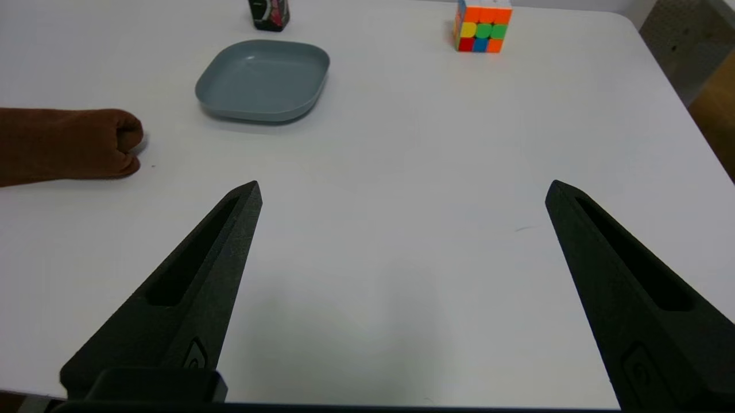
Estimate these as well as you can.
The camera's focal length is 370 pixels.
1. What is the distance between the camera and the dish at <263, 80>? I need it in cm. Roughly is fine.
43 cm or so.
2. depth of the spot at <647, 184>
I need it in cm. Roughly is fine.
34 cm or so.
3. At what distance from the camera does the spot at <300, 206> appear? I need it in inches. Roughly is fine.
The camera is 13 in from the spot at <300, 206>.
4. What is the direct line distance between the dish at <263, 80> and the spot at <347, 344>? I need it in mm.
Just about 317 mm.
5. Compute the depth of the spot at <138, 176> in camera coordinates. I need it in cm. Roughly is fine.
About 34 cm from the camera.
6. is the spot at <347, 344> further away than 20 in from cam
no
